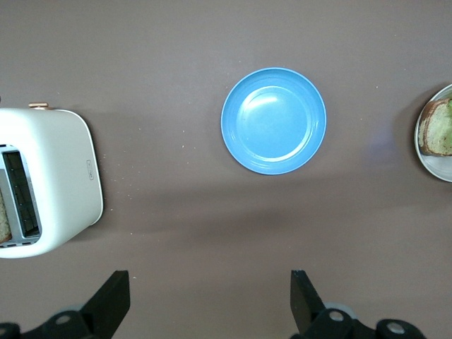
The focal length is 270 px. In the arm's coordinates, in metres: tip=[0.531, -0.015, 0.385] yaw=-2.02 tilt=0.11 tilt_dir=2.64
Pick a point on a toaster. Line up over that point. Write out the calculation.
Toaster: pixel (51, 197)
Going straight down, the gripper lands at: (224, 164)
Gap right in the picture ≈ -0.249 m
Gap up in the picture ≈ -0.015 m
Picture right, in the arm's axes = (cos(yaw), sin(yaw)) = (cos(-2.02), sin(-2.02)) = (-0.434, -0.901)
Picture up, in the arm's axes = (-sin(yaw), cos(yaw)) = (0.901, -0.434)
Move = gap right * picture right + gap up * picture up = -0.249 * (-0.434, -0.901) + (-0.015) * (0.901, -0.434) = (0.095, 0.231) m
Target = tip + move = (0.531, -0.015) + (0.095, 0.231) = (0.626, 0.216) m
Length of the move = sqrt(0.095^2 + 0.231^2) = 0.250 m
Lined up to begin with (within 0.02 m)? 0.250 >= 0.02, so no
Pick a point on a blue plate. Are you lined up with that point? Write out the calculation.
Blue plate: pixel (273, 114)
Going straight down, the gripper lands at: (224, 164)
Gap right in the picture ≈ 0.098 m
Gap up in the picture ≈ 0.097 m
Picture right, in the arm's axes = (cos(yaw), sin(yaw)) = (cos(-2.02), sin(-2.02)) = (-0.434, -0.901)
Picture up, in the arm's axes = (-sin(yaw), cos(yaw)) = (0.901, -0.434)
Move = gap right * picture right + gap up * picture up = 0.098 * (-0.434, -0.901) + 0.097 * (0.901, -0.434) = (0.045, -0.130) m
Target = tip + move = (0.531, -0.015) + (0.045, -0.130) = (0.576, -0.145) m
Length of the move = sqrt(0.045^2 + (-0.130)^2) = 0.138 m
Lined up (within 0.02 m)? 0.138 >= 0.02, so no
